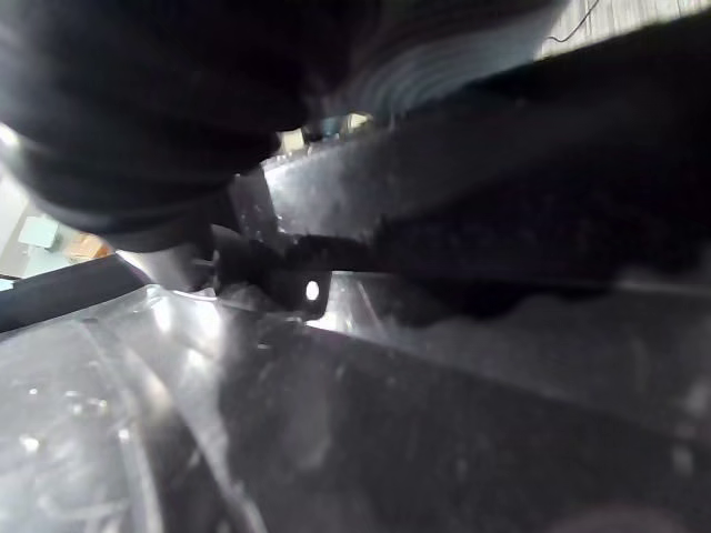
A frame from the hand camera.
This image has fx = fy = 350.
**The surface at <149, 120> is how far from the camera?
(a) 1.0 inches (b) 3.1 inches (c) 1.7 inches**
(b) 3.1 inches

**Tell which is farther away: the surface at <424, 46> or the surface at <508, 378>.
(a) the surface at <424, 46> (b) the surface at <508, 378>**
(b) the surface at <508, 378>

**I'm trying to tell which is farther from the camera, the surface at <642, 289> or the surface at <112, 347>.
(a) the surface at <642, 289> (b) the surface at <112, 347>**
(b) the surface at <112, 347>

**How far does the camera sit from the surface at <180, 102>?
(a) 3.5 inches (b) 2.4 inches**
(a) 3.5 inches

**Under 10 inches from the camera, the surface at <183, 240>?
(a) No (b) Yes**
(b) Yes

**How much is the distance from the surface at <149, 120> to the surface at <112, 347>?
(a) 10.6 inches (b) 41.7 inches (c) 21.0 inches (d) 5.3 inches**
(d) 5.3 inches

